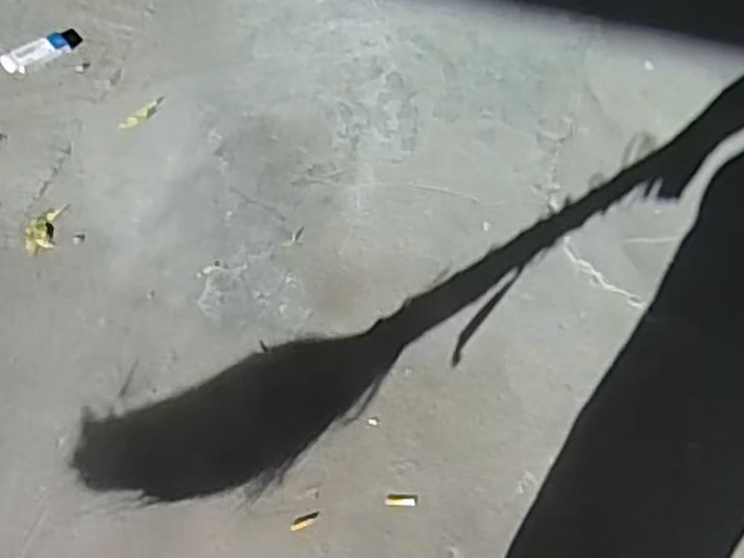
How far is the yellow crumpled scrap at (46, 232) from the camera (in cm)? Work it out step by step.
Edge pixels: (67, 205), (28, 253)
Actual size ≈ 12.6 cm
Size in the image = sqrt((67 - 28)^2 + (253 - 205)^2) = 62 px
Focal length ≈ 820 px
Depth = focal length * actual size / size in the image = 820 * 12.6 / 62 = 166.6 cm
